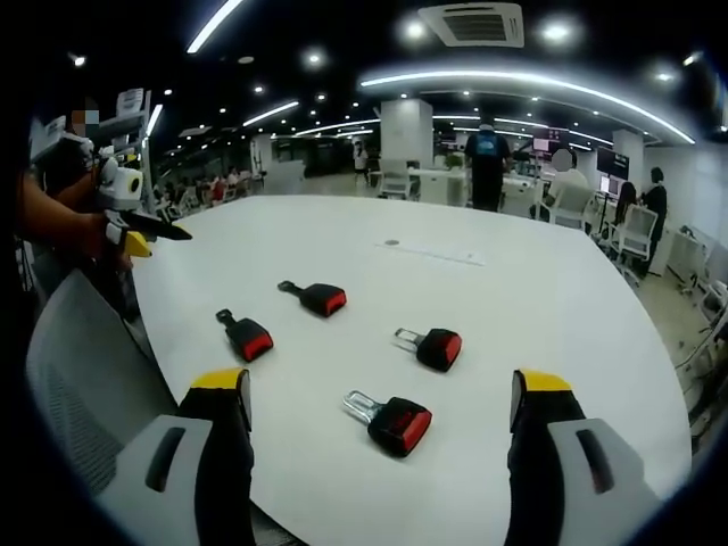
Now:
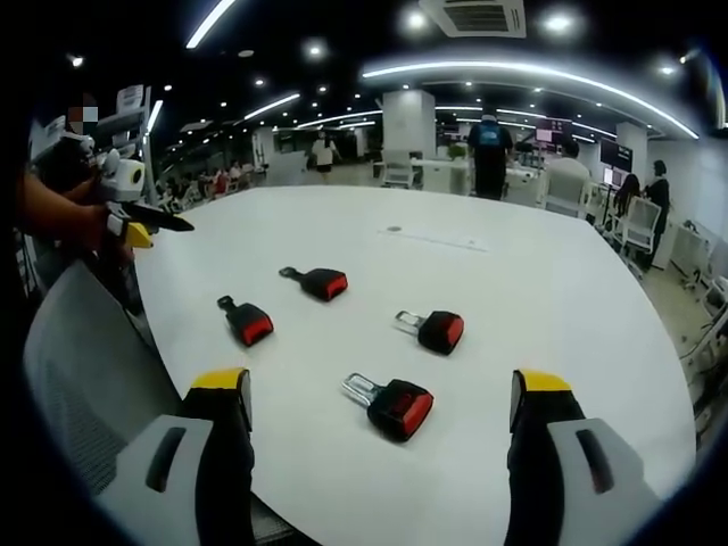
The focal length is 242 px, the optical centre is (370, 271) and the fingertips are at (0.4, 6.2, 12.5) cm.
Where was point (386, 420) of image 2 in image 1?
[386, 437]
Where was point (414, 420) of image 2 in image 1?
[413, 436]
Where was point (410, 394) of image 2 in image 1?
[409, 412]
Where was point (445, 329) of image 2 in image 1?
[443, 346]
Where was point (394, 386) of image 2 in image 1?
[393, 403]
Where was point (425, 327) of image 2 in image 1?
[424, 344]
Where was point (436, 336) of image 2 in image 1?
[434, 353]
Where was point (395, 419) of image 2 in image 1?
[395, 436]
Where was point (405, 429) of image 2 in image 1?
[405, 445]
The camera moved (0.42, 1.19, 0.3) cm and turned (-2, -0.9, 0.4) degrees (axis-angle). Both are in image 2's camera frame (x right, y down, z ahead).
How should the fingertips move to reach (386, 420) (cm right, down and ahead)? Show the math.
Match in image 1: (386, 437)
Lens distortion: too large to triangulate
Estimated depth ≈ 17.8 cm
Right of the camera ≈ 1.4 cm
Down from the camera ≈ 12.7 cm
From the fingertips = (right, down, depth) - fingertips = (1.4, 12.7, 17.8) - (0.4, 6.2, 12.5) = (1.0, 6.5, 5.3) cm
Between the fingers? no
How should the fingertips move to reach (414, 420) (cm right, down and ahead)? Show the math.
Match in image 1: (413, 436)
Lens distortion: too large to triangulate
Estimated depth ≈ 17.8 cm
Right of the camera ≈ 3.8 cm
Down from the camera ≈ 12.8 cm
From the fingertips = (right, down, depth) - fingertips = (3.8, 12.8, 17.8) - (0.4, 6.2, 12.5) = (3.4, 6.6, 5.3) cm
Between the fingers? no
